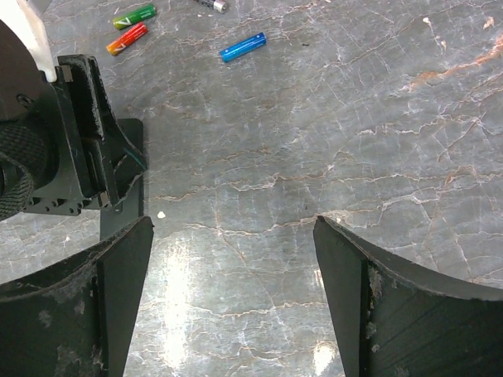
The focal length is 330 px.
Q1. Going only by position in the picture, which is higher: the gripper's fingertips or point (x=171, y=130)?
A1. Point (x=171, y=130).

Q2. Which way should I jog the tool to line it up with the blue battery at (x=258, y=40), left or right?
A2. Right.

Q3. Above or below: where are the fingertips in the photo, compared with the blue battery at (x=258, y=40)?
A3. Below.

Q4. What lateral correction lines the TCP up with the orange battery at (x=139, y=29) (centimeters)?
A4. 8.7 cm to the left.

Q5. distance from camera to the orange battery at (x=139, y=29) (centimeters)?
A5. 30.8 cm.

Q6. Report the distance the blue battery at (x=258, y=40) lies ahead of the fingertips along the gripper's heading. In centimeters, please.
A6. 20.3 cm.

